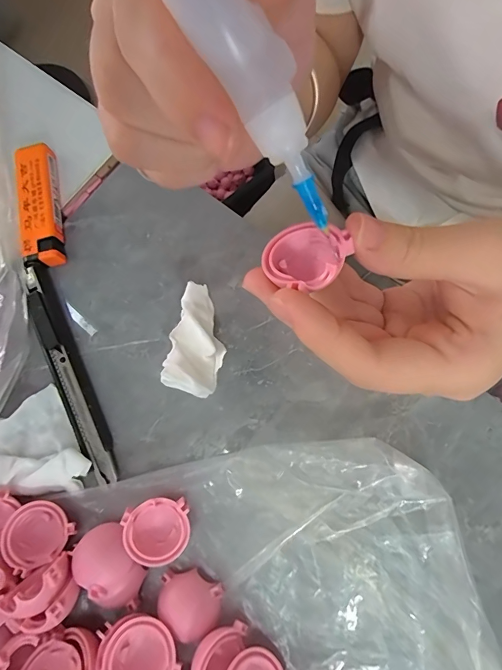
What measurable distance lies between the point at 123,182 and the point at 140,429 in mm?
155

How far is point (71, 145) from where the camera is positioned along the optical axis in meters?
0.262

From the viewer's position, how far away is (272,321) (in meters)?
0.210

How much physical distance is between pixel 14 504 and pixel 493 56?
1.077 ft

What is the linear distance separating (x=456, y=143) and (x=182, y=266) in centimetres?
20.1

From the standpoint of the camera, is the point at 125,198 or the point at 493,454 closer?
the point at 493,454

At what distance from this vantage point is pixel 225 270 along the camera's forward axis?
0.719 ft

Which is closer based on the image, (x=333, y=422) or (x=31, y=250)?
(x=333, y=422)

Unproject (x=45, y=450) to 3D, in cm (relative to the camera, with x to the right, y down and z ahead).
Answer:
(-11.0, 6.2, 20.1)

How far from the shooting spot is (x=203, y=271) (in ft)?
0.724

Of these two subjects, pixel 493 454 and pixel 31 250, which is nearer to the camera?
pixel 493 454

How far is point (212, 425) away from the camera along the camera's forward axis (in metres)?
0.200

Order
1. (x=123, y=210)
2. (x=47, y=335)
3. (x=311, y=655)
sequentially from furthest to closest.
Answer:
(x=123, y=210) → (x=47, y=335) → (x=311, y=655)

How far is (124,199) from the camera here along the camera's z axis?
23.7 centimetres

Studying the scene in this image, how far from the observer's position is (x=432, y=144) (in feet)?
0.861

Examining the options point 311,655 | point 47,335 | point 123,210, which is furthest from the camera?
point 123,210

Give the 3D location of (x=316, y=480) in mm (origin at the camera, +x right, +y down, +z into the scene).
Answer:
(31, 69, 177)

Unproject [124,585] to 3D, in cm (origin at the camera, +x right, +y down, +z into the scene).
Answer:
(-5.9, 11.7, 17.5)

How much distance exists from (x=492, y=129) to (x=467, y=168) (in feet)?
0.164

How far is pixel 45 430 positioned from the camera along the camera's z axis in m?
0.203

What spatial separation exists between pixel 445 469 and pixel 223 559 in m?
0.117

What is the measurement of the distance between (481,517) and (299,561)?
88mm

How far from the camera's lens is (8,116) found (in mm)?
240
